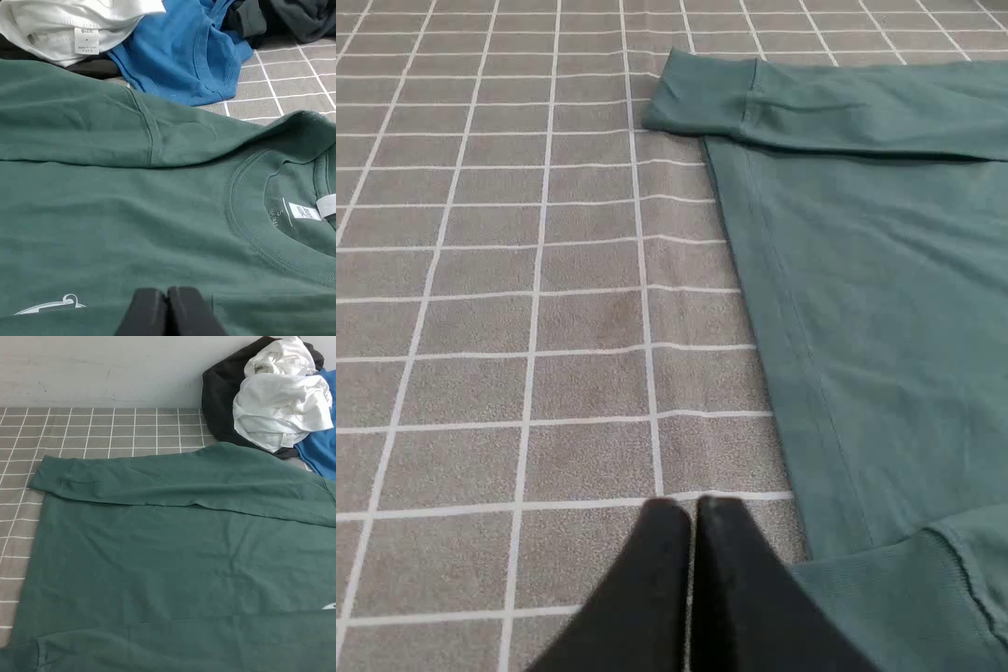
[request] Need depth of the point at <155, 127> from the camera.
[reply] 48.6cm
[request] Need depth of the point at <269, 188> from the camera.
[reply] 40.5cm
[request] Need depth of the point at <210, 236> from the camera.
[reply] 36.2cm
